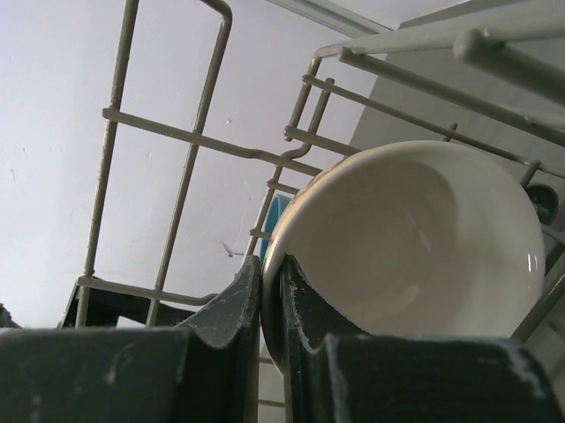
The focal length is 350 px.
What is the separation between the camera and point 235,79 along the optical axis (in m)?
0.587

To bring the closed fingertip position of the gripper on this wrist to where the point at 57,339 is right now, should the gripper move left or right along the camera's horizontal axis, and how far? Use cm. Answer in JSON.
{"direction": "left", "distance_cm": 1.8}

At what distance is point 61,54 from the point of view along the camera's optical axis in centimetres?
54.8

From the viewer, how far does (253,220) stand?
0.691 metres

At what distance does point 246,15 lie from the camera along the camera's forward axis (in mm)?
550

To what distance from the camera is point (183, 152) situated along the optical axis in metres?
0.626

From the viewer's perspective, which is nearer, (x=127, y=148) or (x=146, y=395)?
(x=146, y=395)

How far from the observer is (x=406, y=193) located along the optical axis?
15.7 centimetres

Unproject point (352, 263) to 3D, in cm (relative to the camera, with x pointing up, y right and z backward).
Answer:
(-2.4, 3.5, -17.1)

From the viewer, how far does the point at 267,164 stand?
0.649 metres

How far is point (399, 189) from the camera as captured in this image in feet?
0.509

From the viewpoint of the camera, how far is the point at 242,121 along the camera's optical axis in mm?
615

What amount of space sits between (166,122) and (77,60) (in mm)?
164

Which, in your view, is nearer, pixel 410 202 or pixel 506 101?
pixel 410 202

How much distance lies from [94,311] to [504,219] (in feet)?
1.056

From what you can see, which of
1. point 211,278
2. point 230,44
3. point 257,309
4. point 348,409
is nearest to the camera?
point 348,409

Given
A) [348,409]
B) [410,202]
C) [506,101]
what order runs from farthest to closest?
[506,101] → [410,202] → [348,409]

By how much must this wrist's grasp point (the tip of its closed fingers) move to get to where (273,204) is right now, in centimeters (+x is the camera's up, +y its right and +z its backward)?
(3.4, -0.8, -30.7)

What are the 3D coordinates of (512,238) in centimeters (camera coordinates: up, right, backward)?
(-1.0, 10.0, -14.8)

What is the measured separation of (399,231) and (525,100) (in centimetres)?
15.9

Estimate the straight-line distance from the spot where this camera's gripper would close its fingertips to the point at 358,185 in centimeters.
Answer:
5.0

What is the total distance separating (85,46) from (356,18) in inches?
17.15

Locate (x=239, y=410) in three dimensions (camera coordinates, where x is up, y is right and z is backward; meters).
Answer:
(-0.031, -0.007, -0.054)

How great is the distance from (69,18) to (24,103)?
160 mm

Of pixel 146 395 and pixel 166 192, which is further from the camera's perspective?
pixel 166 192

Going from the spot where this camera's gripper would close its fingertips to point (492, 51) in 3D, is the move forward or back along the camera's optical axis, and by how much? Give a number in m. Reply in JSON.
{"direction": "back", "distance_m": 0.095}
